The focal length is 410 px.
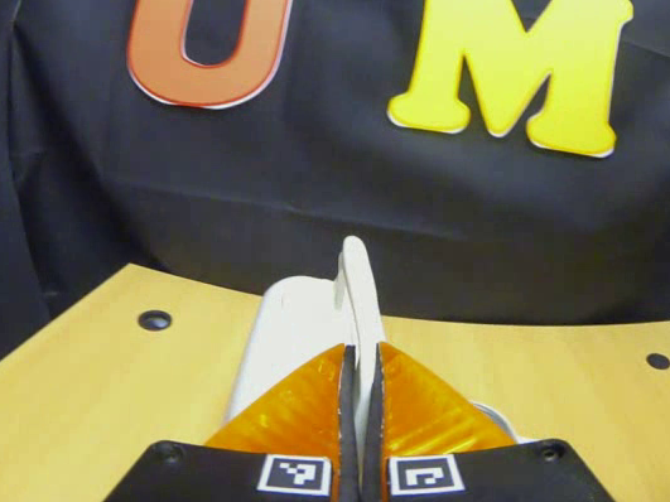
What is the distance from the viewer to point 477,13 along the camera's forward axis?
41.7cm

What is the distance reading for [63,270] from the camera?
697 millimetres

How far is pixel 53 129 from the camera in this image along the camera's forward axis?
0.575 meters

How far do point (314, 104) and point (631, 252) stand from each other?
58.2 centimetres

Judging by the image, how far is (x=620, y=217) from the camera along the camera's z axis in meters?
0.511

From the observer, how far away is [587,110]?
1.469ft

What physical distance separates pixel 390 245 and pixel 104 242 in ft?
1.784

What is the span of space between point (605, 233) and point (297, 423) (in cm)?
61.2

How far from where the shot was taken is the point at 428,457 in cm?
7.7

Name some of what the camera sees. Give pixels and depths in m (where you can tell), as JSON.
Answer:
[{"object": "curved white handle", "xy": [358, 291]}, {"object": "small white suitcase", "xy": [290, 336]}, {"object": "counter", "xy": [95, 386], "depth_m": 0.414}]

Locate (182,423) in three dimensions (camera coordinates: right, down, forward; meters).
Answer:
(-0.177, 0.234, 0.403)

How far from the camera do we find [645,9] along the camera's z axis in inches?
13.82

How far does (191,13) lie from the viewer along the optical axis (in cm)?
49.0

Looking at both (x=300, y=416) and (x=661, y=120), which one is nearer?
(x=300, y=416)

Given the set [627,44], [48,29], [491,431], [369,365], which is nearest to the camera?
[491,431]

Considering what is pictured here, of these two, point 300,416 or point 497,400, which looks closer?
point 300,416

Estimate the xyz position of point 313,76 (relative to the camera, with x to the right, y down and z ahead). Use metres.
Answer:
(-0.034, -0.272, 0.504)

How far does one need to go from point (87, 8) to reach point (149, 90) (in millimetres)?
237
